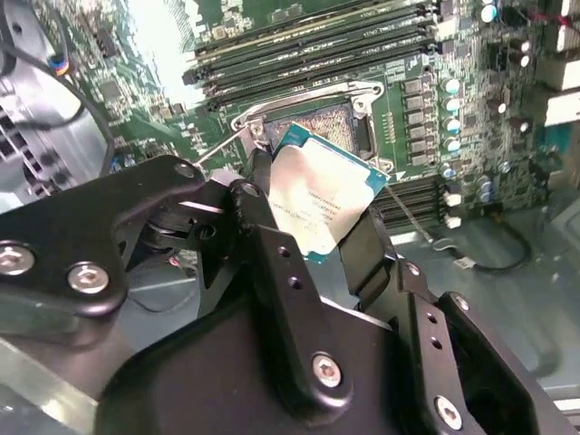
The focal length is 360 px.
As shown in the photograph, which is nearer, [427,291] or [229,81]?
[427,291]

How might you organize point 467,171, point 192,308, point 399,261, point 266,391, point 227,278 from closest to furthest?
point 266,391, point 227,278, point 399,261, point 467,171, point 192,308

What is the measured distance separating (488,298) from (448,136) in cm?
11.1

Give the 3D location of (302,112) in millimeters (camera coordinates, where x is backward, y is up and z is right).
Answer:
(-239, 68, 9)

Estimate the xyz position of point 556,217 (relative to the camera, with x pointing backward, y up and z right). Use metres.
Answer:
(-0.225, -0.001, 0.170)

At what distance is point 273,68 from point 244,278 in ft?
0.566

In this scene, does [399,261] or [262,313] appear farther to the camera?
[399,261]

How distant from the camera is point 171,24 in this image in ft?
0.703

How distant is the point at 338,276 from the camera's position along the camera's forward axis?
0.276 meters

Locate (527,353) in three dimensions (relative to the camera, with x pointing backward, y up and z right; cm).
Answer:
(-19.2, -7.5, 12.9)

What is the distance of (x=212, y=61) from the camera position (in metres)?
0.222

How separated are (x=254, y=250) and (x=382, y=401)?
0.042 m

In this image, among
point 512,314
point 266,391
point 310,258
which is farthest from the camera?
point 512,314

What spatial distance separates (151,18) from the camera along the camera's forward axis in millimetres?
213

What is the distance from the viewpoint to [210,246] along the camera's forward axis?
10.9 cm

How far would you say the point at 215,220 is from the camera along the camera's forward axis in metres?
0.106

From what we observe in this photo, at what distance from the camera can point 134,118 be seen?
247 millimetres

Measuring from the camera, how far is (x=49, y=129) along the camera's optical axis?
0.873ft

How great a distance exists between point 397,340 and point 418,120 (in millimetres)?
183

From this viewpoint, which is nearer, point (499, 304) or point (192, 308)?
point (499, 304)

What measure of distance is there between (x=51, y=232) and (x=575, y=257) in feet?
0.853

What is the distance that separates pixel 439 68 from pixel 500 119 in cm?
5.8

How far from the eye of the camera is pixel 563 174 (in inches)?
9.17
